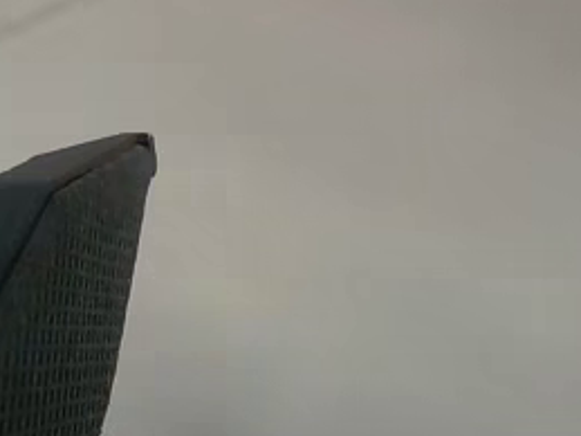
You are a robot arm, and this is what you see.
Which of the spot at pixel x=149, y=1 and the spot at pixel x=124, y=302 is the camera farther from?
The spot at pixel x=149, y=1

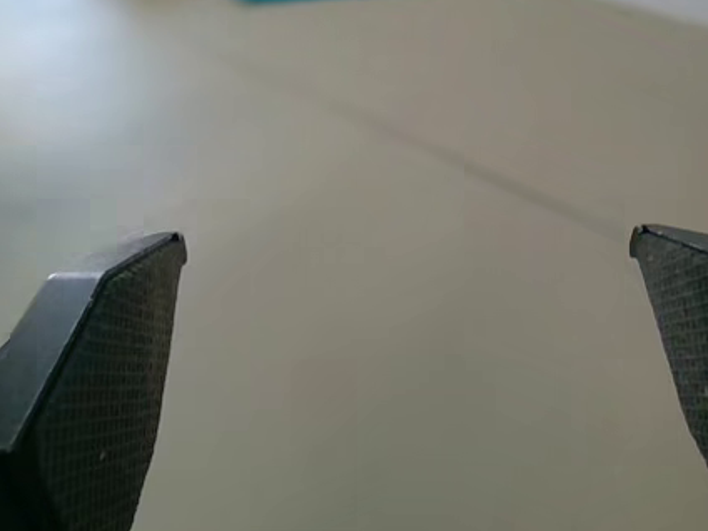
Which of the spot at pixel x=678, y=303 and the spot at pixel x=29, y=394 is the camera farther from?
The spot at pixel x=678, y=303

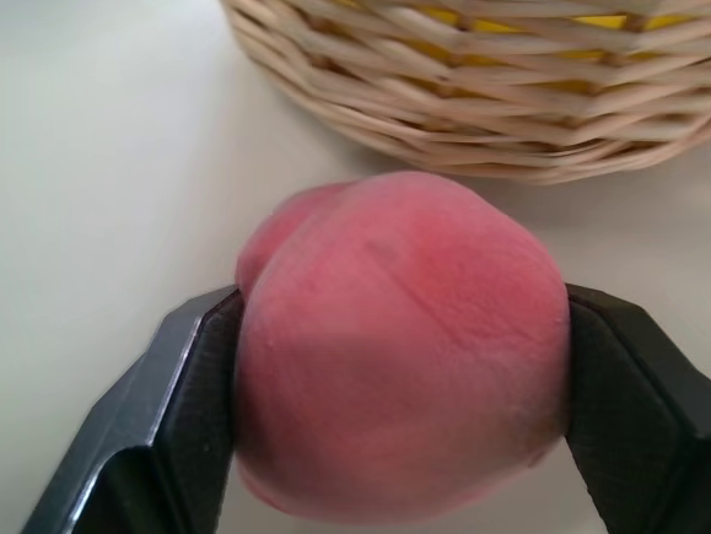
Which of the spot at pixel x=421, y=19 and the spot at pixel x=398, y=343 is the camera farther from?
The spot at pixel x=421, y=19

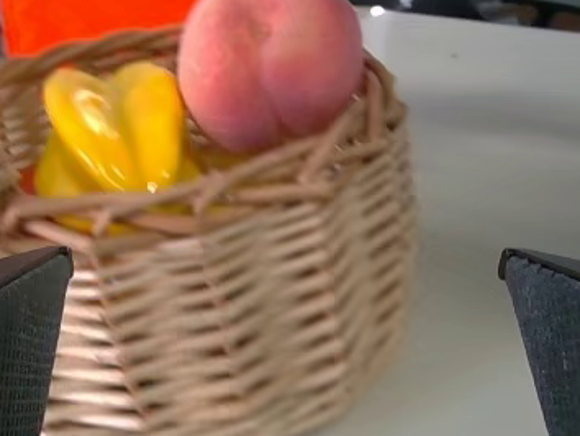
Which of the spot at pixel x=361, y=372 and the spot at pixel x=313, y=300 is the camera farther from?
The spot at pixel x=361, y=372

